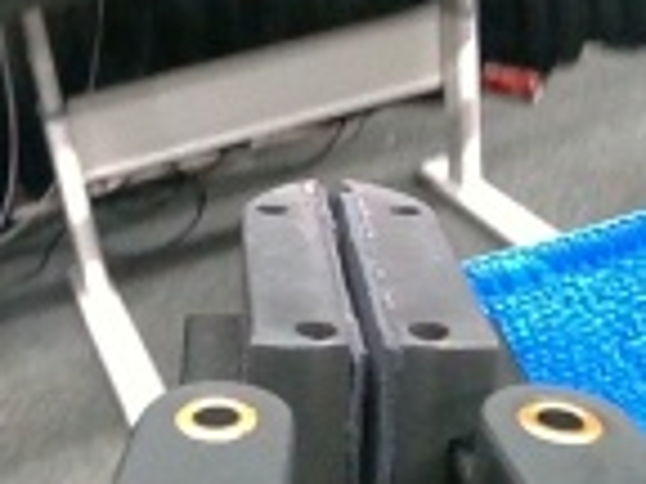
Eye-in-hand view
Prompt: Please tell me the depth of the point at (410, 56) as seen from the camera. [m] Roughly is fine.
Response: 1.78m from the camera.

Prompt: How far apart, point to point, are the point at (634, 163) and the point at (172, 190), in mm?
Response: Around 949mm.

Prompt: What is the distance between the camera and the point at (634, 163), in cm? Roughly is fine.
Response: It's roughly 203cm from the lens.

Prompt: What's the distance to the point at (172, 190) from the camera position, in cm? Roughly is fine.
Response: 206cm, roughly.

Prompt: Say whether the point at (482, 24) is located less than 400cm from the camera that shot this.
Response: Yes.

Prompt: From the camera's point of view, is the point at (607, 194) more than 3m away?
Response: No.

